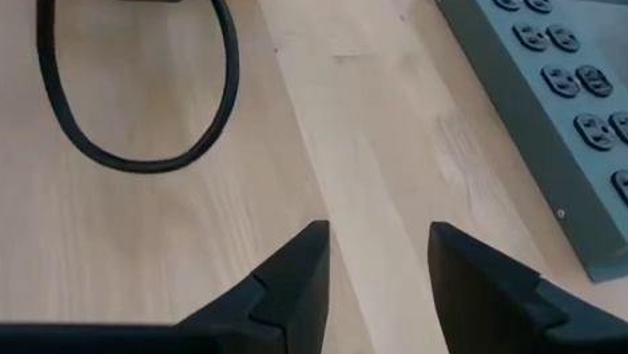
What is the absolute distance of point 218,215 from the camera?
0.245 metres

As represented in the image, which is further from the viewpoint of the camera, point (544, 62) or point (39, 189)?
point (544, 62)

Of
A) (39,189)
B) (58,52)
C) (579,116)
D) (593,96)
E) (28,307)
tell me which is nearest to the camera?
(28,307)

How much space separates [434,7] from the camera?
16.24 inches

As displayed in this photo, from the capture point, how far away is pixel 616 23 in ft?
7.570

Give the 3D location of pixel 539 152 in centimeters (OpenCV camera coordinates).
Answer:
(17.0, -1.8, 31.6)

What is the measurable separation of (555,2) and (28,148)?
0.442 m

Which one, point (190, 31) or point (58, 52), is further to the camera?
point (190, 31)

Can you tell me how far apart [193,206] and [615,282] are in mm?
285

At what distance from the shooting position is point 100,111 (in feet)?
0.855

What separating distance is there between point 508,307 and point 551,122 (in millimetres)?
285

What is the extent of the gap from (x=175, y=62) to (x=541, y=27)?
0.308 m

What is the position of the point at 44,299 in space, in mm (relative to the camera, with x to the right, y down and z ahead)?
(-120, 55, 203)

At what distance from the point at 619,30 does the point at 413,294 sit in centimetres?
275.8

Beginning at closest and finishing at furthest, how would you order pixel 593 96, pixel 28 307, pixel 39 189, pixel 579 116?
pixel 28 307 → pixel 39 189 → pixel 579 116 → pixel 593 96

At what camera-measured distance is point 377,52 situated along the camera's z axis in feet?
1.158

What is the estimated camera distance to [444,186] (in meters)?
0.296

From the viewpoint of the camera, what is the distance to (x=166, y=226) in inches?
9.23

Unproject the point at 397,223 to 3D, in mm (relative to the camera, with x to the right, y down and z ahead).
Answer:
(53, 29, 271)

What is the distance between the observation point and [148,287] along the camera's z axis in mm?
216

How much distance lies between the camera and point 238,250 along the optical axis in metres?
0.237
